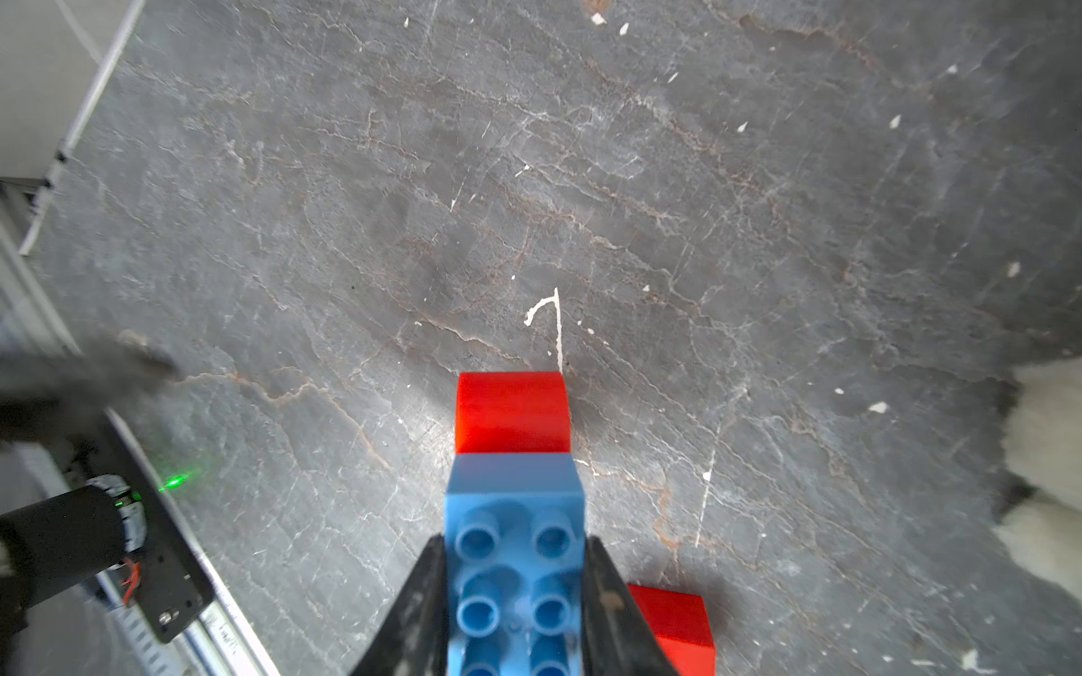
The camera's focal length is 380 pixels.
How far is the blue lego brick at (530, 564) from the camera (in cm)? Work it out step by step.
Physical span ~ 2.9 cm
Edge pixels: (447, 564), (582, 564)
Apparent span = 582 - 447 = 135 px
Depth = focal length * physical span / apparent span = 380 * 2.9 / 135 = 8.2 cm
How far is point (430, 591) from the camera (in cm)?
7.2
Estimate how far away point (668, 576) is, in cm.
19.9
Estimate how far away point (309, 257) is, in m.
0.243
